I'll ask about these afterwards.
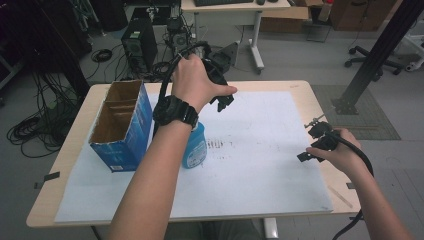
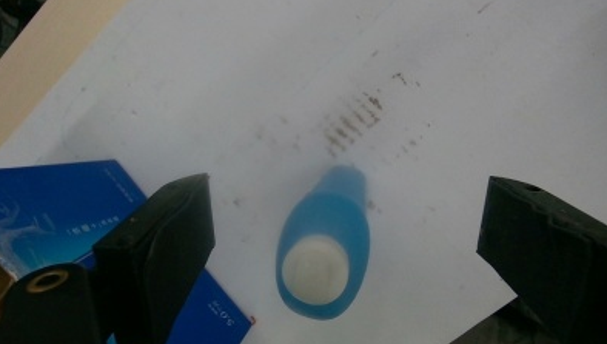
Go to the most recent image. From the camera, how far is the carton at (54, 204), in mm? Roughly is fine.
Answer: 283 millimetres.
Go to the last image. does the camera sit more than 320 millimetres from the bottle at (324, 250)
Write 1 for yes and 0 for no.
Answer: 0
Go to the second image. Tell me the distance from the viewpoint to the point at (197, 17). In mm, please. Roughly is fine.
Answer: 356 millimetres.
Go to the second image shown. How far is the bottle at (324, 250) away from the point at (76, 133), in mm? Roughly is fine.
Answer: 369 millimetres.
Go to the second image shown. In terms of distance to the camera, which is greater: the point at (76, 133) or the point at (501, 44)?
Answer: The point at (76, 133).
